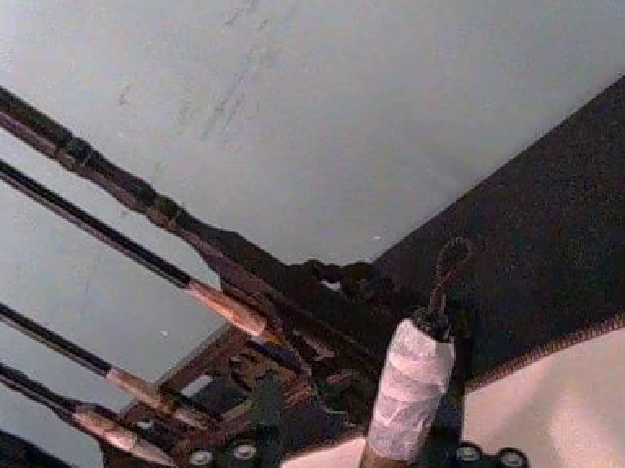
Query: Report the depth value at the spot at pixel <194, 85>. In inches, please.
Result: About 16.4 in.
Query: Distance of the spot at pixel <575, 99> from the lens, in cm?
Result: Roughly 35.5 cm.
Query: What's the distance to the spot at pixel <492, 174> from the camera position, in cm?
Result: 39.7 cm, roughly.
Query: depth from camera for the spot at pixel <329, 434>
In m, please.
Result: About 0.394 m.
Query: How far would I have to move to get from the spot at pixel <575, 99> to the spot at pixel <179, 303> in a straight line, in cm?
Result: My estimate is 40.9 cm.
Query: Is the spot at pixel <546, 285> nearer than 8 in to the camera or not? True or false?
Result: False.
